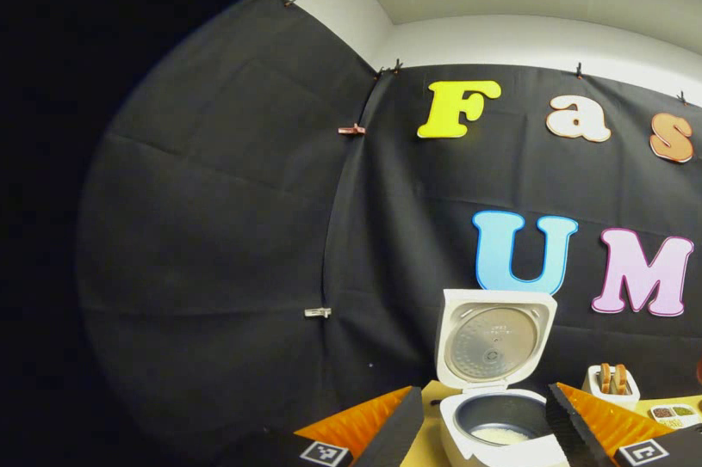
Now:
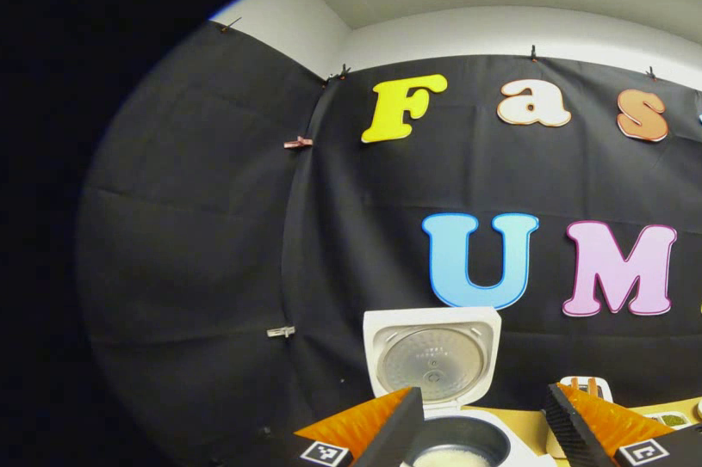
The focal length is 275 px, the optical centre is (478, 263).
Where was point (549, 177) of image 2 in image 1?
[589, 187]
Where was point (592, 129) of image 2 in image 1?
[628, 146]
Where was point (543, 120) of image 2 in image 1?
[586, 135]
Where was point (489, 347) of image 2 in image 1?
[543, 329]
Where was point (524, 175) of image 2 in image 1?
[568, 183]
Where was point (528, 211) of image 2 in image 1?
[569, 215]
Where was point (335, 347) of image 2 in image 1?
[372, 330]
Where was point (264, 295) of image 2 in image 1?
[304, 275]
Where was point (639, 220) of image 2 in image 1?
[663, 231]
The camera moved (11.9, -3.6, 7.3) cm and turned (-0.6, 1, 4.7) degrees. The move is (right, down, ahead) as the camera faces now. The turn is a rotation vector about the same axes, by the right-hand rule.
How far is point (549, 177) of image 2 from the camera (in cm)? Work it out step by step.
Same point in image 1: (589, 187)
Lens distortion: too large to triangulate
Depth by eye ≈ 74.8 cm
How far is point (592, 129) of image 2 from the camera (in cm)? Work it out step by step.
Same point in image 1: (628, 146)
Lens distortion: too large to triangulate
Depth by eye ≈ 72.2 cm
